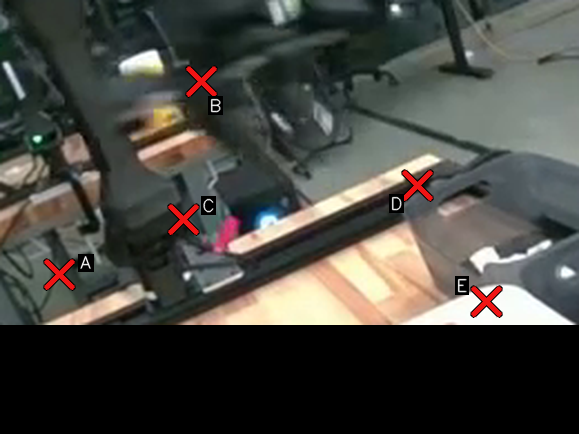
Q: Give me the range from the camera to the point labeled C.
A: 800 millimeters
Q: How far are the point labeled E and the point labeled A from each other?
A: 2368 millimeters
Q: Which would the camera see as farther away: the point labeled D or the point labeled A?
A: the point labeled A
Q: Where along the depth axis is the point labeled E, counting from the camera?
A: 473 millimeters
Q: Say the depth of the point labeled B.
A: 478 millimeters
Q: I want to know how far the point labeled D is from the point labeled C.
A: 297 millimeters
